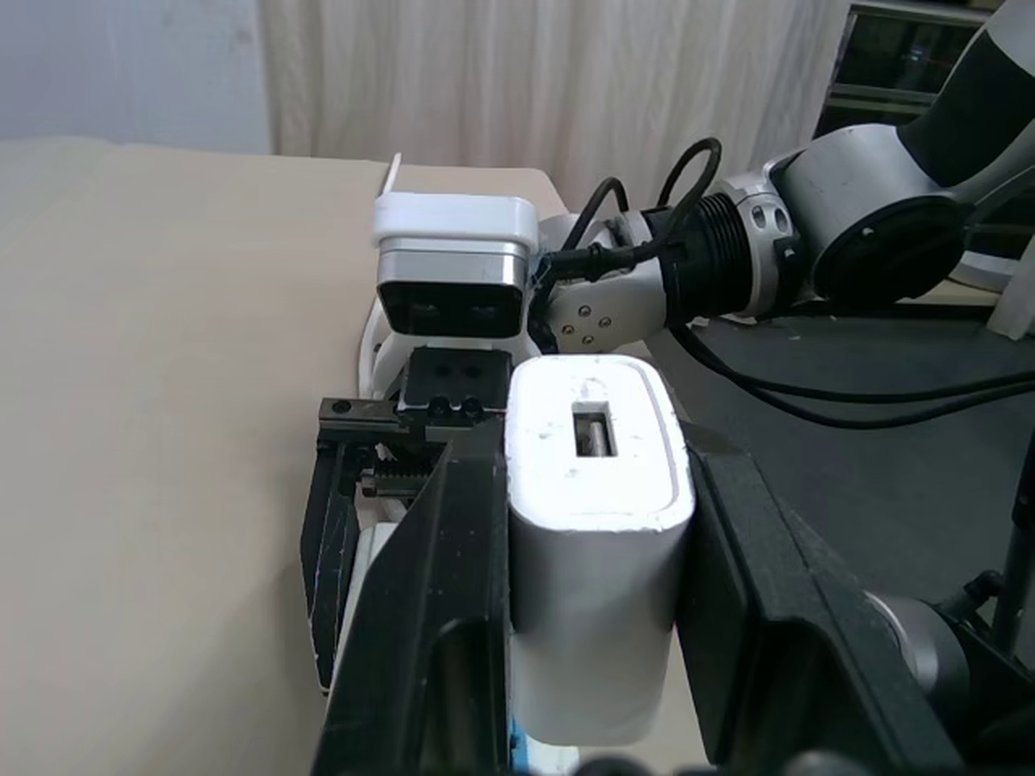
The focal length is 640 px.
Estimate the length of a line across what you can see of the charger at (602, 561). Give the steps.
Real size ≈ 5.7 cm
Opposite edges: (596, 356), (608, 744)
Size in pixels = √((608 − 596)² + (744 − 356)²) = 388 px
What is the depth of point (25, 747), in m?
0.169
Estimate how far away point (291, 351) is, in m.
0.344
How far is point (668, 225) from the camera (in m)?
0.268
